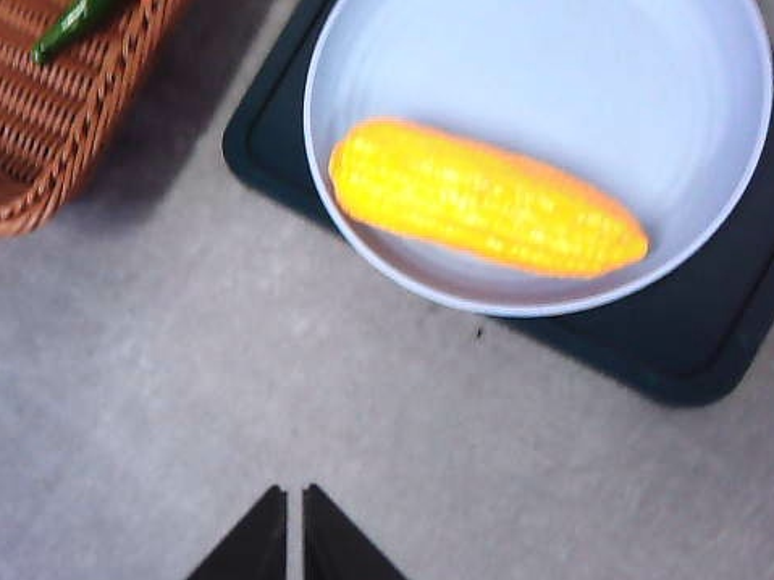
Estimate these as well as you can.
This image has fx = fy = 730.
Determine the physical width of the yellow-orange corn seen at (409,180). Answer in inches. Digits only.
1.8
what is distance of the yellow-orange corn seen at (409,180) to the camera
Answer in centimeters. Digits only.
31.4
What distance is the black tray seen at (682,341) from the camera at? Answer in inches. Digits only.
12.6
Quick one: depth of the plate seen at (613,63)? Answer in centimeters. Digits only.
34.3
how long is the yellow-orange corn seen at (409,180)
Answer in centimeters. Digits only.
13.8
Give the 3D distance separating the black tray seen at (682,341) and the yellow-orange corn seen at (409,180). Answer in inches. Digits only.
5.4
